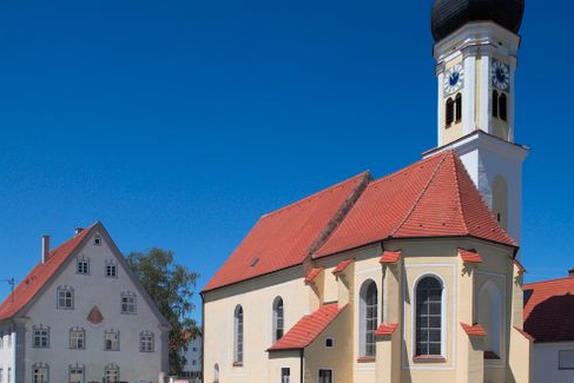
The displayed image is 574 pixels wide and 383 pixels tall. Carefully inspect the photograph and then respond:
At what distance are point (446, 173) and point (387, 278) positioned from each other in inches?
228

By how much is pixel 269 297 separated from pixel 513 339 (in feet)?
43.2

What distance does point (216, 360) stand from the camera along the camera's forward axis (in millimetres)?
44991

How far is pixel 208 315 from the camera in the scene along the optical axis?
156 feet

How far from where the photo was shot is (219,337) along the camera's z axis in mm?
44890

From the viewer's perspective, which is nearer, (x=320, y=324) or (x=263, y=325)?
(x=320, y=324)

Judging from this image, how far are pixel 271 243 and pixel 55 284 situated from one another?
13890mm

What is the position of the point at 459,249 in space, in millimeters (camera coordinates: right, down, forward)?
(6611, 2220, 29127)

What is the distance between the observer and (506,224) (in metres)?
36.1

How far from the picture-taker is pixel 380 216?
32990mm

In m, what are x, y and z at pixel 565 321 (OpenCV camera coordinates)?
(13.66, 6.37, 37.15)

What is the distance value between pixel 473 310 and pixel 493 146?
9923 millimetres

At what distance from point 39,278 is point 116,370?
25.3ft

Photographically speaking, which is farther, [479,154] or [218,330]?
[218,330]

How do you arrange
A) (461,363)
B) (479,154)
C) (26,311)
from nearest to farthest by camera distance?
(461,363) → (479,154) → (26,311)

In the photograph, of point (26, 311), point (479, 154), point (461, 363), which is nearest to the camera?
point (461, 363)

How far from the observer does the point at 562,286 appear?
40.2 m

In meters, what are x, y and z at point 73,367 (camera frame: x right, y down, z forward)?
(-12.99, 10.71, 46.73)

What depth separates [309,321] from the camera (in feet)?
108

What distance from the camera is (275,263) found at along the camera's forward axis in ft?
127

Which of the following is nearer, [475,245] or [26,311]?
[475,245]

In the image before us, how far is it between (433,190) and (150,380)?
26584 mm

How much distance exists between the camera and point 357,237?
3273cm
